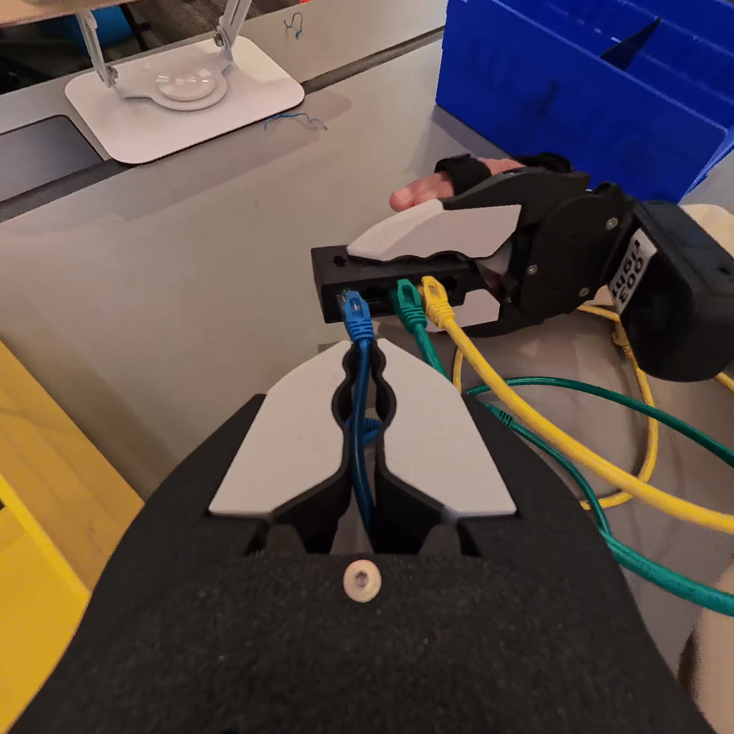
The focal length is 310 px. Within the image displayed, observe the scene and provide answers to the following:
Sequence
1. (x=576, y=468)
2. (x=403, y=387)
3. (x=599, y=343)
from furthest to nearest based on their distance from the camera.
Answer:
(x=599, y=343)
(x=576, y=468)
(x=403, y=387)

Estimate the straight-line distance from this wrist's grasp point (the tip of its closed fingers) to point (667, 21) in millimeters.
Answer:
525

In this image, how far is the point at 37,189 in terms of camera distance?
289mm

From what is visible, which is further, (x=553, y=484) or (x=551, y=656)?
(x=553, y=484)

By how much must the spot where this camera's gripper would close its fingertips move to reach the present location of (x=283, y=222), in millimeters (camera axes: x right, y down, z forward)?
(-79, -129, 153)

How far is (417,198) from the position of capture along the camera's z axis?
0.180 metres

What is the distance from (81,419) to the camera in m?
0.216

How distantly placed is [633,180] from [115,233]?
1.557ft

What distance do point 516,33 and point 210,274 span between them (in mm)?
347

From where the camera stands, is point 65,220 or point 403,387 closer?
point 403,387

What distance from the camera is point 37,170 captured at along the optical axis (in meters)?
0.297

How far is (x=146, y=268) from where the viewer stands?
0.266 metres

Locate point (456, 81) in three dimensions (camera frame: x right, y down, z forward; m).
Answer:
(0.100, -0.319, 0.344)

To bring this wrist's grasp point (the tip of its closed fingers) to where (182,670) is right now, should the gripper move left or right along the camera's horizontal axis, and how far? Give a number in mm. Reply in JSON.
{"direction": "left", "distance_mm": 23}

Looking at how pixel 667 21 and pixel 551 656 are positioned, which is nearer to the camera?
pixel 551 656

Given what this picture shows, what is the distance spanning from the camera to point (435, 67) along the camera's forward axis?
1.361ft

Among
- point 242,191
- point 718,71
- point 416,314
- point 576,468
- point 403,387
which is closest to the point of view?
point 403,387

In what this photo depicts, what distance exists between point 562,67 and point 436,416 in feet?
1.187

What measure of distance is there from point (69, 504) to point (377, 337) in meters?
0.203

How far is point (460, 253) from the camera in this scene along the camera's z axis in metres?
0.173

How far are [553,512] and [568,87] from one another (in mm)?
377

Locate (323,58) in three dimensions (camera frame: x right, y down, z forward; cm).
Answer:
(-5.6, -40.5, 40.4)

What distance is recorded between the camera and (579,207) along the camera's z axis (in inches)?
6.20

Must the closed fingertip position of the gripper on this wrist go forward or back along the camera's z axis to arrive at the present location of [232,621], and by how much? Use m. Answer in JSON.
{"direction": "back", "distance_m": 0.098}

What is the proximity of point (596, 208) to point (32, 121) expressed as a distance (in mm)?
525

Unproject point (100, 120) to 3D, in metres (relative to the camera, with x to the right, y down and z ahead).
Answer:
(-0.281, -0.260, 0.325)

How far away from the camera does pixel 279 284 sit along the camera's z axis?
26.9 cm
